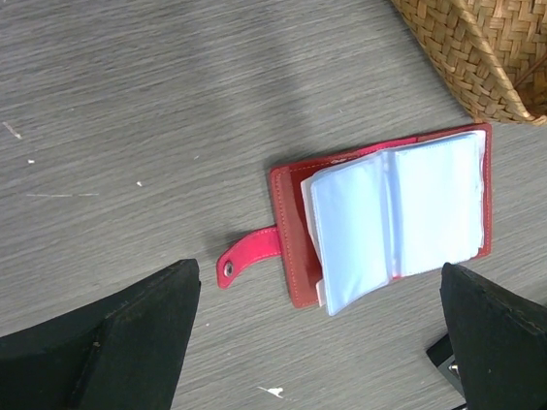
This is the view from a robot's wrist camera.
Q1. Tell me if the point at column 456, row 114 is beyond 12 cm from the camera.
A1. Yes

Q2. Distance from camera to the point at column 423, row 375: does it exceed 60 cm?
A2. No

Q3. Estimate the distance between the camera and the point at column 374, row 285.
A3. It's 28.9 cm away.

Q4. What is the depth value of the point at column 388, row 244?
A4. It's roughly 28.5 cm from the lens.

Q5. Tell me the distance from the viewpoint to the point at column 519, row 69.
A5. It's 26.3 cm away.

